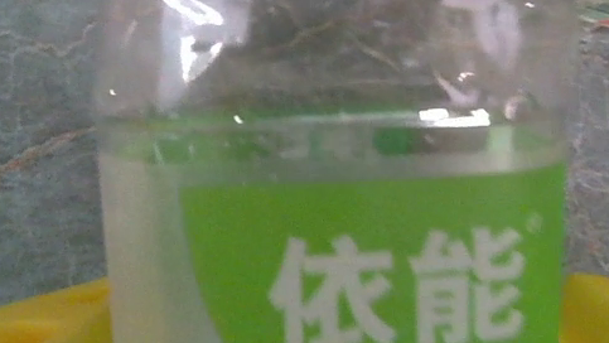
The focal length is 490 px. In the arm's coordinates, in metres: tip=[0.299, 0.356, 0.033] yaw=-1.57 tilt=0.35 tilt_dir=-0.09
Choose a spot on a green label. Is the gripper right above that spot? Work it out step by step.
Green label: pixel (357, 229)
Going straight down, the gripper lands at: (361, 262)
Error right in the picture ≈ -0.003 m
Error up in the picture ≈ 0.028 m
Picture right, in the arm's axes = (cos(yaw), sin(yaw)) = (cos(-1.57), sin(-1.57)) = (0.001, -1.000)
Picture up, in the arm's axes = (-sin(yaw), cos(yaw)) = (1.000, 0.001)
Move = error right × picture right + error up × picture up = -0.003 × (0.001, -1.000) + 0.028 × (1.000, 0.001) = (0.028, 0.003) m
Target = tip + move = (0.299, 0.356) + (0.028, 0.003) = (0.327, 0.359) m
Length of the move = √(0.028² + 0.003²) = 0.028 m
Lined up (within 0.02 m)? 0.028 ≥ 0.02, so no
